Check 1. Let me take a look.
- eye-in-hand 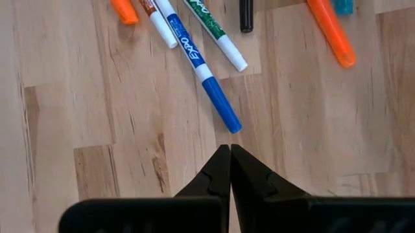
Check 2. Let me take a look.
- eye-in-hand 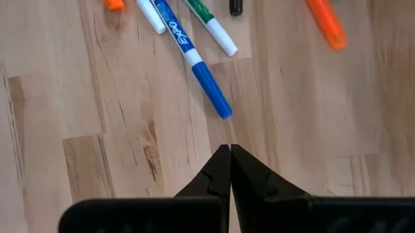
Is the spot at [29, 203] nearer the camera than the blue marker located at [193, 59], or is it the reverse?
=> Pretty sure it's the blue marker located at [193, 59].
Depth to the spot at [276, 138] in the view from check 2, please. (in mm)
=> Maybe 165 millimeters.
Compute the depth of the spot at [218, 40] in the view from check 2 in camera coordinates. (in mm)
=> 162 millimeters, roughly.
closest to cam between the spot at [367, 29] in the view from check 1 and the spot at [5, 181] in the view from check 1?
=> Should be the spot at [367, 29] in the view from check 1.
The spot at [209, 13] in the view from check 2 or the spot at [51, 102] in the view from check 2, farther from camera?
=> My answer is the spot at [51, 102] in the view from check 2.
